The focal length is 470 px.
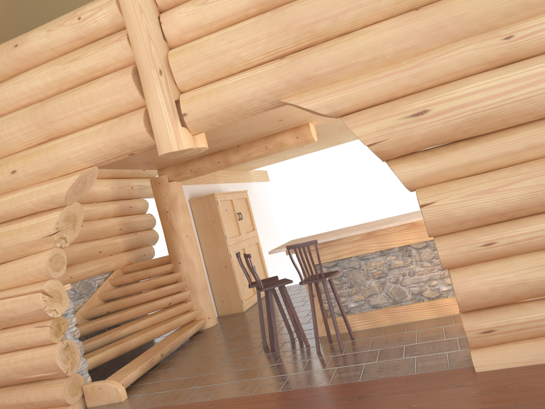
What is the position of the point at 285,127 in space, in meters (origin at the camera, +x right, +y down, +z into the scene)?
(0.20, -1.25, 7.63)

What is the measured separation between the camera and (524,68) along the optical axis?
152 inches

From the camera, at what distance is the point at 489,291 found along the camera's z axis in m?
4.01

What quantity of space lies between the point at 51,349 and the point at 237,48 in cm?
401

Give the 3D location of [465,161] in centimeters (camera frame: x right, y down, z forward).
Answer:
(168, -37, 410)

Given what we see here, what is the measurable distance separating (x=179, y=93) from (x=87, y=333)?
4.49 meters

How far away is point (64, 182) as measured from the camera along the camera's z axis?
5331 millimetres

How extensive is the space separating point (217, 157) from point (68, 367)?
4.16 metres

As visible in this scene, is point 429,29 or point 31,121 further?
point 31,121

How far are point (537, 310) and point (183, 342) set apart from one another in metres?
5.62

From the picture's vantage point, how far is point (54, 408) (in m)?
5.62

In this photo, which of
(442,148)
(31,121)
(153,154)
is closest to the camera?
(442,148)

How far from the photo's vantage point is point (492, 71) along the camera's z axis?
13.1 feet

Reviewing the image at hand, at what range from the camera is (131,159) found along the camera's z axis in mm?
7058

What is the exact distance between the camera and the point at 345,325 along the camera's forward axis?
6.13 m

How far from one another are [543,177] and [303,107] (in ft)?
6.97

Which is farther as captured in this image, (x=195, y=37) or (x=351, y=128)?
(x=195, y=37)

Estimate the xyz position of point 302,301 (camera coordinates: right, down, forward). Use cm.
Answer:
(56, 181, 885)

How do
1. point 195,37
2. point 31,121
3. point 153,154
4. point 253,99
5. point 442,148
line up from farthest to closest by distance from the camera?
point 153,154 → point 31,121 → point 195,37 → point 253,99 → point 442,148

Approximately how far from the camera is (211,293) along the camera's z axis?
371 inches

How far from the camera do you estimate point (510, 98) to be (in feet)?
12.6

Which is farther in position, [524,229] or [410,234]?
[410,234]

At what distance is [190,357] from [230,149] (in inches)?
138
